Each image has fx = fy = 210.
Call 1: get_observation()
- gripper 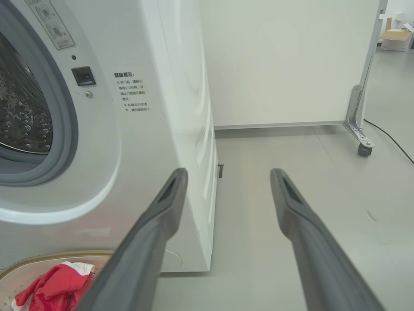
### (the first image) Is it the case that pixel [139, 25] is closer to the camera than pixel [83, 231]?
yep

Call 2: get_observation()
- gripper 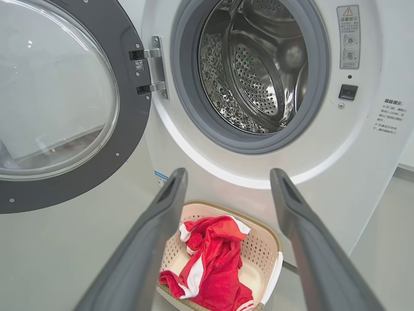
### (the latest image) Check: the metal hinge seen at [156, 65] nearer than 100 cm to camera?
yep

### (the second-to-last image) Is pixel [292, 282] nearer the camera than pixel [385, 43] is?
yep

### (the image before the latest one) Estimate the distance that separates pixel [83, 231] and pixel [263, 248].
roughly 42.1 cm

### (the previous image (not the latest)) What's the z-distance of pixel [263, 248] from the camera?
roughly 53.4 cm

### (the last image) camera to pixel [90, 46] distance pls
roughly 40.3 cm

